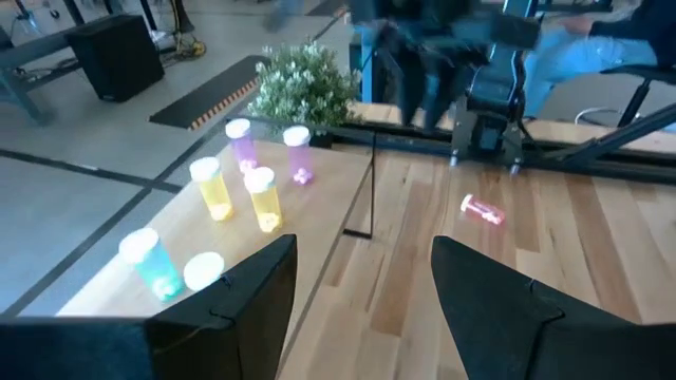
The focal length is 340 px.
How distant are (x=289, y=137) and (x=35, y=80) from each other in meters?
3.468

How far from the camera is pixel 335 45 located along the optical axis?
11.012 feet

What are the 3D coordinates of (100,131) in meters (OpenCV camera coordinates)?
(-1.757, -0.451, 2.488)

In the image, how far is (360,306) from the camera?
42.5cm

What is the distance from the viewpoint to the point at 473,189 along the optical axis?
57.7 centimetres

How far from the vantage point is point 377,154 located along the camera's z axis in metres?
0.672

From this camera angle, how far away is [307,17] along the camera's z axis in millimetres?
4330

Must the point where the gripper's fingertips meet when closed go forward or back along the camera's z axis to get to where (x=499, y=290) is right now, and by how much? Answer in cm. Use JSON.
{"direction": "back", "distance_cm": 3.9}

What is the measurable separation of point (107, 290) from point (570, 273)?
0.522 m

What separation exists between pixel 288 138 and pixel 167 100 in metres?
2.894

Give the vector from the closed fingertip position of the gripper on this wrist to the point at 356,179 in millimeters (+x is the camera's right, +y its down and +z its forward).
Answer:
(8, -33, 275)

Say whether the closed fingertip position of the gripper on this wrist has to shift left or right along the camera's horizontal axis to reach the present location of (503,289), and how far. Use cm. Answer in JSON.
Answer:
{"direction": "right", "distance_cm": 2.4}

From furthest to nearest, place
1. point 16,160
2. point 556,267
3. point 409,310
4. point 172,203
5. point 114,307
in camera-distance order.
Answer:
point 16,160, point 556,267, point 409,310, point 172,203, point 114,307

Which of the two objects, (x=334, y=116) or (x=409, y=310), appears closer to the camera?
(x=409, y=310)

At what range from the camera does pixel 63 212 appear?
1837 mm

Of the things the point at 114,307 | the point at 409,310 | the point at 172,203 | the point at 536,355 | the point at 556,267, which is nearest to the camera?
the point at 536,355

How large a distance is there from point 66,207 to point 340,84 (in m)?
2.024

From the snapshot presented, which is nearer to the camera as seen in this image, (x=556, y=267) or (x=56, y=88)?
(x=556, y=267)

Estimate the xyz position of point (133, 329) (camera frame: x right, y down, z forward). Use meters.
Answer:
(-0.021, 0.014, 0.035)

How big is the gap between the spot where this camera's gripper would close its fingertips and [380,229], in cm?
41.7

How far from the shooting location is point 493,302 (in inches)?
2.86

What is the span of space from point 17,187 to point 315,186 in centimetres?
252.7

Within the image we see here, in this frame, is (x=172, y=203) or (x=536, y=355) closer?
(x=536, y=355)

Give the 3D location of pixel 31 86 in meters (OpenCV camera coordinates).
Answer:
(-2.455, -0.849, 2.692)

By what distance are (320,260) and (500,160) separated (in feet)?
1.457

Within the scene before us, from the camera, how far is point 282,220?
0.342 metres

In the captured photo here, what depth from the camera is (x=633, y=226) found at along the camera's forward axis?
1.624 ft
